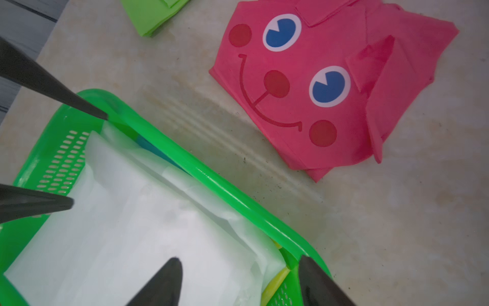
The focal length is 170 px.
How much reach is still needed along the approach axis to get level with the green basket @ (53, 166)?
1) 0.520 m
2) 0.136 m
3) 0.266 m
2) 0.136 m
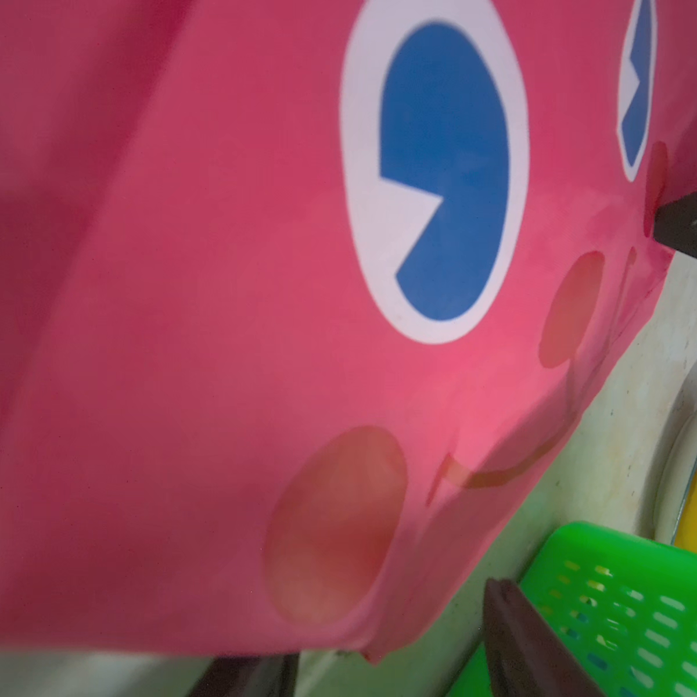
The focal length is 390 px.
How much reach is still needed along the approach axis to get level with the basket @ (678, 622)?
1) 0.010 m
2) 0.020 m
2) 0.020 m
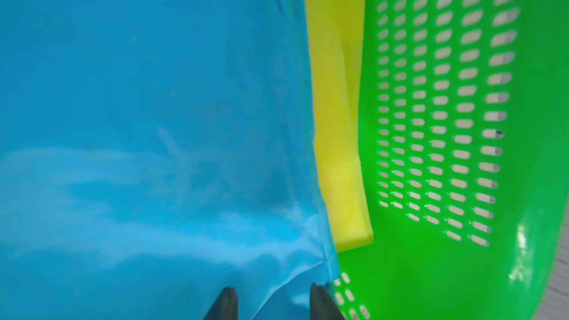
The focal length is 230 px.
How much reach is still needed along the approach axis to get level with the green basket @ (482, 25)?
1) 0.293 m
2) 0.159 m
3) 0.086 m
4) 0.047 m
4) 0.047 m
